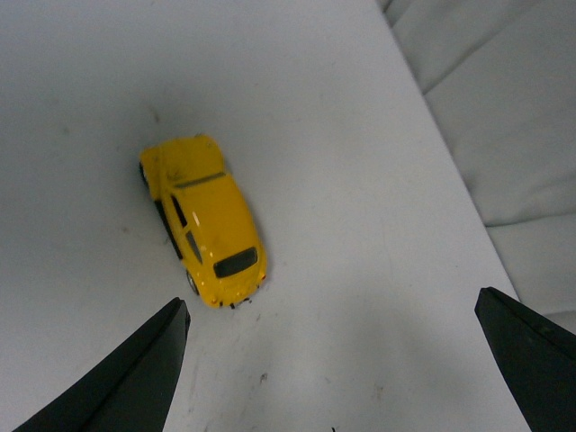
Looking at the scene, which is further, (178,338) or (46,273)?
(46,273)

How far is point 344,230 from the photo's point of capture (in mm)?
281

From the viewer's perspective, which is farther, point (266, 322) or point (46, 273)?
point (266, 322)

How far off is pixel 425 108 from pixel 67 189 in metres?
0.318

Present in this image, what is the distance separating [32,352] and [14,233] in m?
0.065

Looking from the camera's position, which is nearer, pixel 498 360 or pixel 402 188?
pixel 498 360

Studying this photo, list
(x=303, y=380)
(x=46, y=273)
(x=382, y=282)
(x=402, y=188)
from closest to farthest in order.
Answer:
(x=46, y=273) → (x=303, y=380) → (x=382, y=282) → (x=402, y=188)

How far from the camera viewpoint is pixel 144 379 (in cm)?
7.6

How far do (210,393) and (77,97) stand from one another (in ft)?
0.672

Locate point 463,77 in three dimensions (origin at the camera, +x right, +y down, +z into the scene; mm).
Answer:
(155, -126, 315)

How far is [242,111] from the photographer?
0.281 meters

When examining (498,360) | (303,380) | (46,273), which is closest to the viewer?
(498,360)

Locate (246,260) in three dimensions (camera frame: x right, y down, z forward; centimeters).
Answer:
(-2.4, 2.3, 20.8)

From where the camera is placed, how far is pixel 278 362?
22.7 cm

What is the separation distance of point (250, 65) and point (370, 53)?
0.133 metres

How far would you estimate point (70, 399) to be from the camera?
64 mm

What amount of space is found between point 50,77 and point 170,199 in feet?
0.403

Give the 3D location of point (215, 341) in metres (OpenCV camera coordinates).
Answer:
(-0.044, 0.073, 0.215)

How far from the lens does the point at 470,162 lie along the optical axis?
0.331m

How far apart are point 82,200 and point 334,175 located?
0.182 m

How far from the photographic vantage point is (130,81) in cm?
25.2

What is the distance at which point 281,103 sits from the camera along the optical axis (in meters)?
0.299

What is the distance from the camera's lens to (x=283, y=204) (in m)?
0.267
